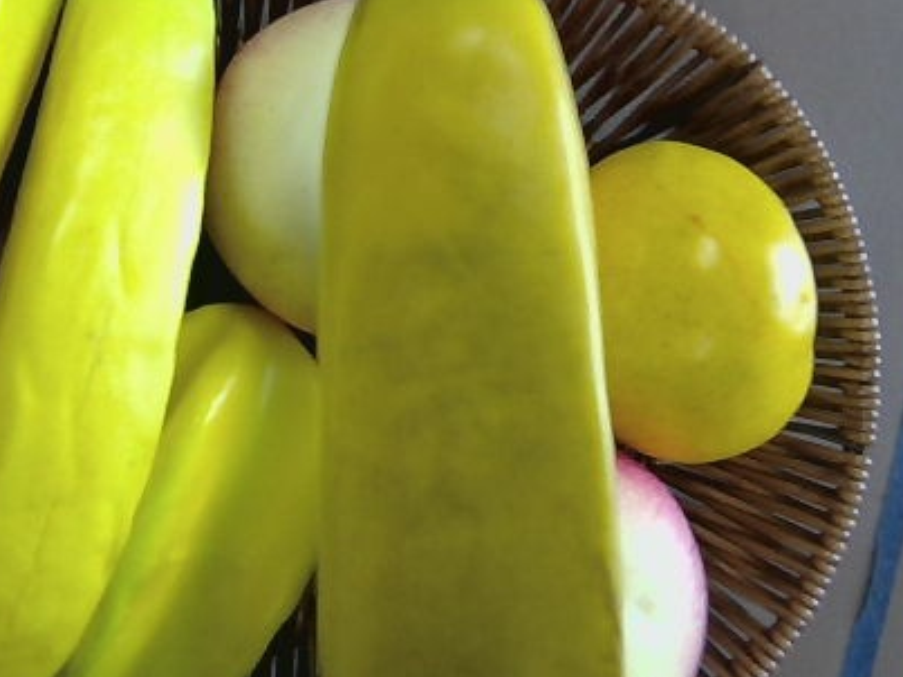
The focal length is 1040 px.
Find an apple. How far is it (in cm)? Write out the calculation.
Location: (272, 97)
Edge pixels: (254, 297), (290, 12)
Size in pixels = √((290 - 254)² + (297 - 12)²) = 287 px
True size ≈ 6.5 cm
Depth = focal length × true size / size in pixels = 1040 × 6.5 / 287 = 23.6 cm
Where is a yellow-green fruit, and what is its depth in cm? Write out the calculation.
Location: (706, 270)
Edge pixels: (696, 147), (721, 458)
Size in pixels = √((721 - 696)² + (458 - 147)²) = 312 px
True size ≈ 7.3 cm
Depth = focal length × true size / size in pixels = 1040 × 7.3 / 312 = 24.3 cm
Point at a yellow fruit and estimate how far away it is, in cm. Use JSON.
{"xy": [52, 449], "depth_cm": 19.1}
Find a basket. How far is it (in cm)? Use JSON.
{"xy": [655, 68], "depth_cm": 27.2}
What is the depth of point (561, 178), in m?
0.122
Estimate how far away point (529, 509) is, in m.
0.115
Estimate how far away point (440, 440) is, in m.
0.116
